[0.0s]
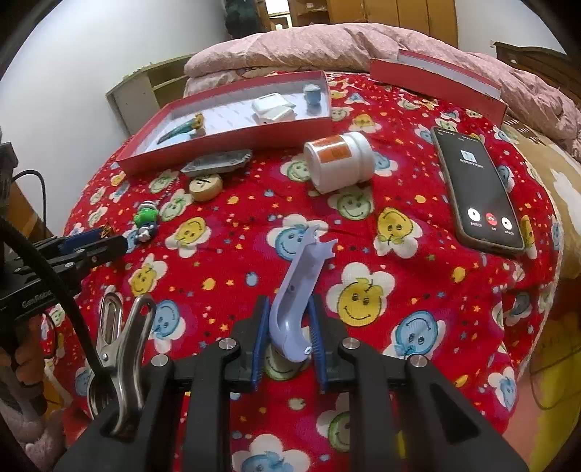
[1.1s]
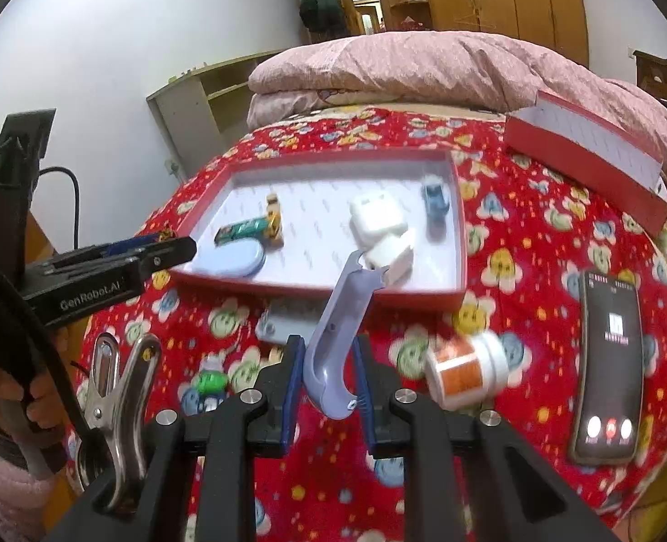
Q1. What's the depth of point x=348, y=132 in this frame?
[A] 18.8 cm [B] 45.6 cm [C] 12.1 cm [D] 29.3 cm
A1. B

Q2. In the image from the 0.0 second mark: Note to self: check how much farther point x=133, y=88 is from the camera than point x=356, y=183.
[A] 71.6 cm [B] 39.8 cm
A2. A

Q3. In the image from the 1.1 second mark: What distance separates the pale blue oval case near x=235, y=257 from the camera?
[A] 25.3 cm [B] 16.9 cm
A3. A

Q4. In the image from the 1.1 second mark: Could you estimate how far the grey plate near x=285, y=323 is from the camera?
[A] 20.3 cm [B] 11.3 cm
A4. A

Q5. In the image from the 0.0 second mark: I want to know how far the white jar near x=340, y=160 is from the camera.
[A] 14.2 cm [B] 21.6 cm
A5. A

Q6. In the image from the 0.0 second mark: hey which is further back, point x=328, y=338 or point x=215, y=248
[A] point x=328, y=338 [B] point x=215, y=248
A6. B

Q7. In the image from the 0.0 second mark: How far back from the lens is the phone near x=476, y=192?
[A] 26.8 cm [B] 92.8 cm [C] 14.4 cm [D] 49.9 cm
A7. C

